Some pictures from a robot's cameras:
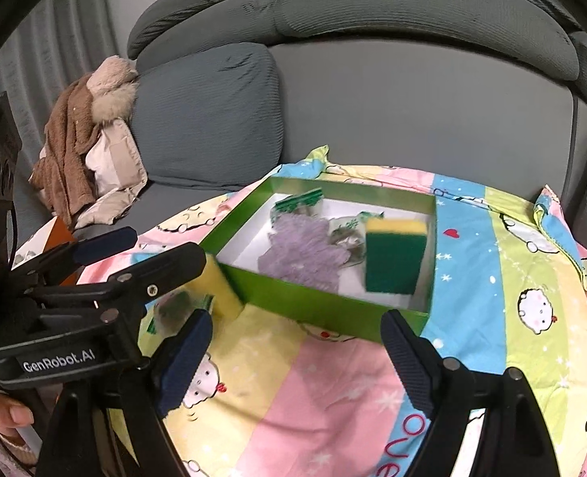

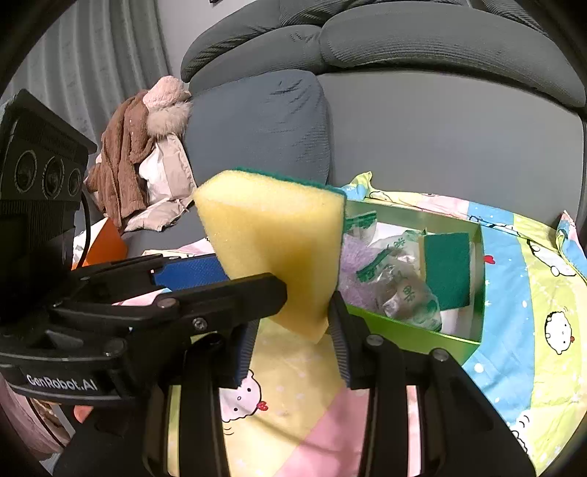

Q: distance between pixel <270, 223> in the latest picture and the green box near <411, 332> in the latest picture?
approximately 15.8 centimeters
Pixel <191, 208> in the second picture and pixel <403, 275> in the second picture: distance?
approximately 60.2 centimeters
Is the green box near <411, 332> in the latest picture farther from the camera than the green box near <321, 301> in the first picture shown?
no
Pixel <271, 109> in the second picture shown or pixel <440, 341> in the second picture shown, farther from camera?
pixel <271, 109> in the second picture shown
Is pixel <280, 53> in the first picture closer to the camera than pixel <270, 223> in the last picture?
no
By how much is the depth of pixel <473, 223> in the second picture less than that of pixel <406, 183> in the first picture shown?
21.2 centimeters
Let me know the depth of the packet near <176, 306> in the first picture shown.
approximately 24.6 centimeters
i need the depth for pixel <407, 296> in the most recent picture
approximately 20.1 centimeters
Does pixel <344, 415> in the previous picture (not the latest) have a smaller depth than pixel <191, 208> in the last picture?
yes
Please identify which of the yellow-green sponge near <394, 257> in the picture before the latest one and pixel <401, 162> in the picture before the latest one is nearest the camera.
the yellow-green sponge near <394, 257> in the picture before the latest one
